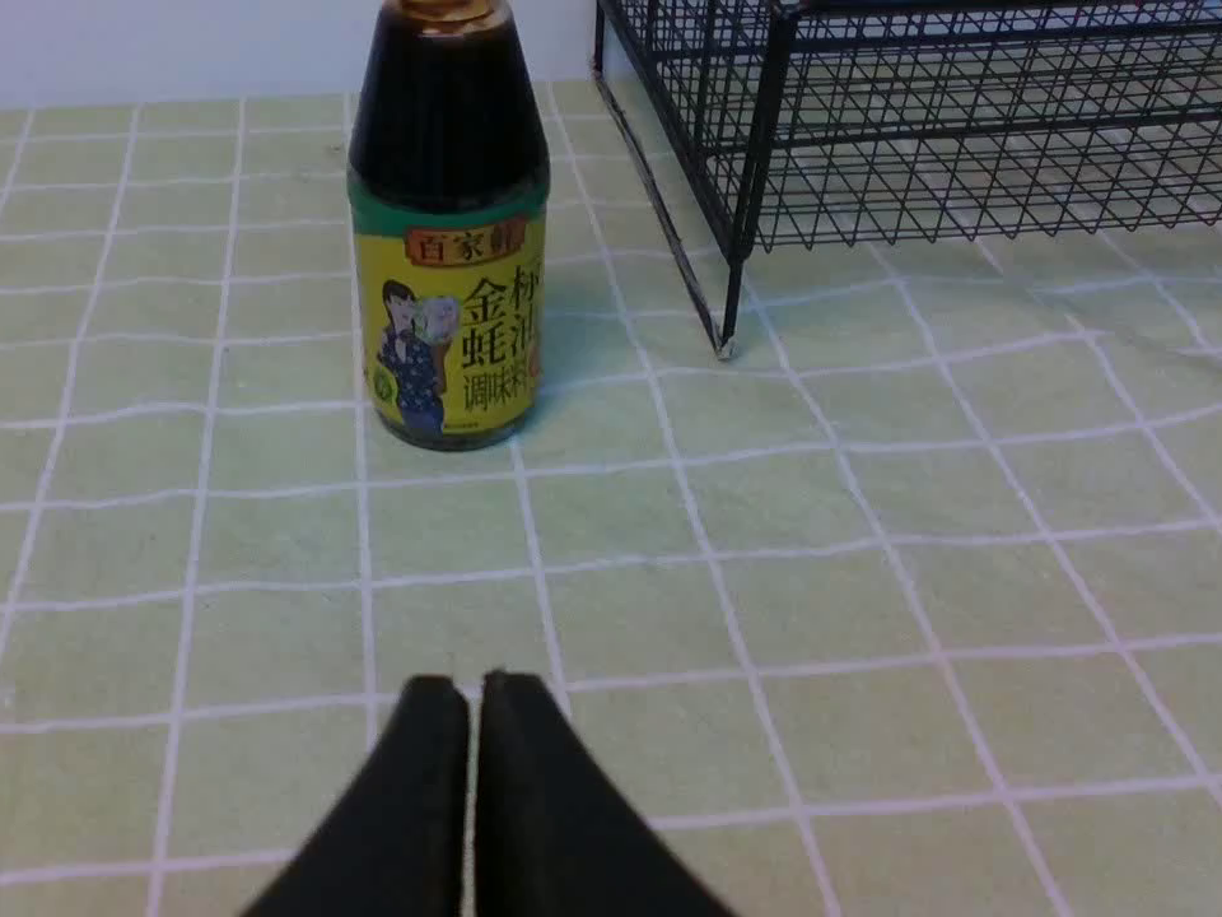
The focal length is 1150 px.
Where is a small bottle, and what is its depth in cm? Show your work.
Pixel: (451, 157)
Edge pixels: (354, 225), (544, 225)
Size in the image = 544 - 354 = 190 px
True size ≈ 5.3 cm
Depth = focal length × true size / size in the image = 1150 × 5.3 / 190 = 32.1 cm
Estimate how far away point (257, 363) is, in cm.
40.4
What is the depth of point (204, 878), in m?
0.260
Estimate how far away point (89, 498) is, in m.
0.353
